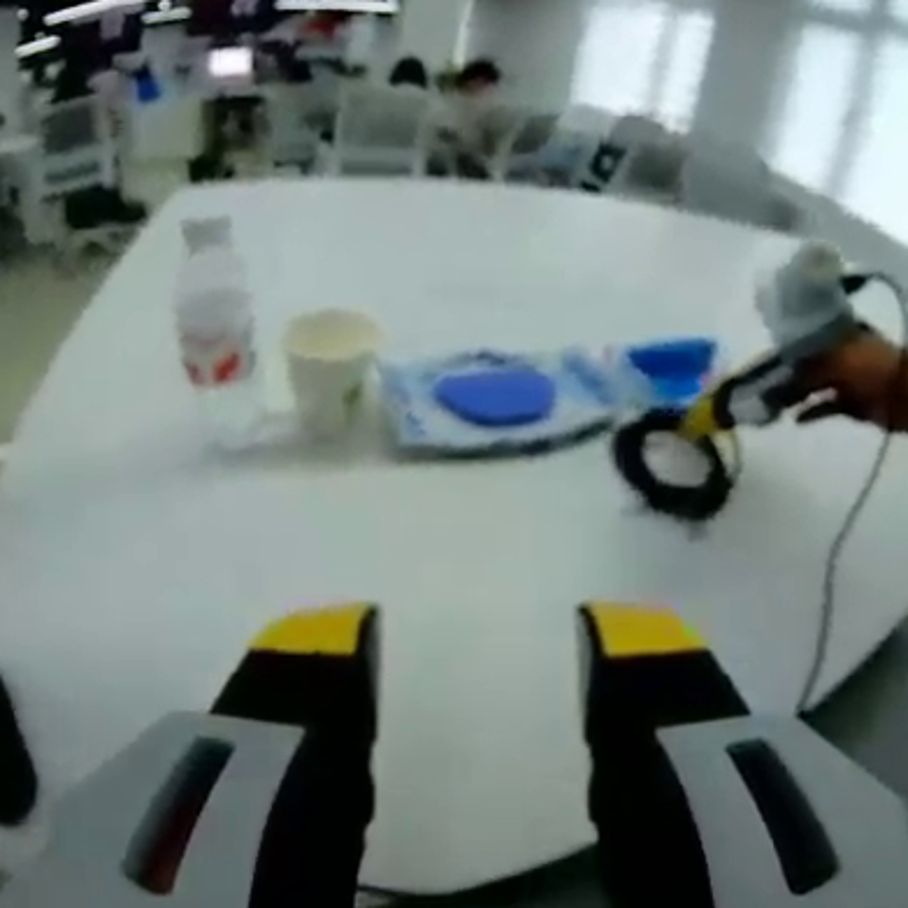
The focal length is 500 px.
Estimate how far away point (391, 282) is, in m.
0.60
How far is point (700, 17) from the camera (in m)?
2.47
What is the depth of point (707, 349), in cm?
50.1
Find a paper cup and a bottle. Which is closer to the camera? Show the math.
Paper cup: at (333, 342), depth ≈ 34.3 cm
Bottle: at (214, 303), depth ≈ 27.0 cm
Compare the depths: 27.0 < 34.3
Closer: bottle
